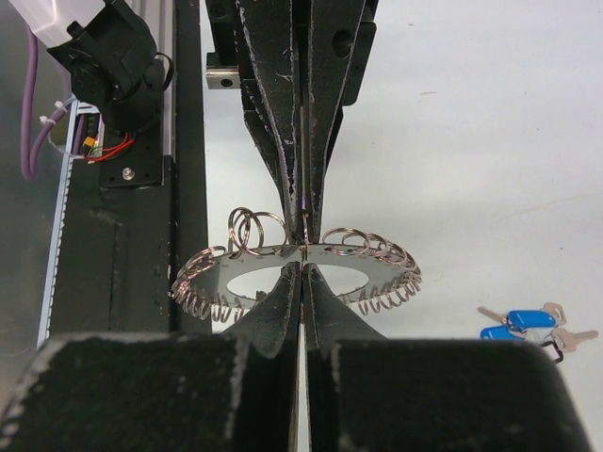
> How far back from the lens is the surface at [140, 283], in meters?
roughly 0.385 m
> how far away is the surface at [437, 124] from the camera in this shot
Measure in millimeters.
roughly 496 mm
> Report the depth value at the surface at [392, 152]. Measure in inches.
roughly 18.7 in
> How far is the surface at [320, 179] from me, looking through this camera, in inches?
roughly 6.0 in
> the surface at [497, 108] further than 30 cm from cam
yes
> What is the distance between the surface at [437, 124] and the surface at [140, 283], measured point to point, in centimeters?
roughly 41.9 cm
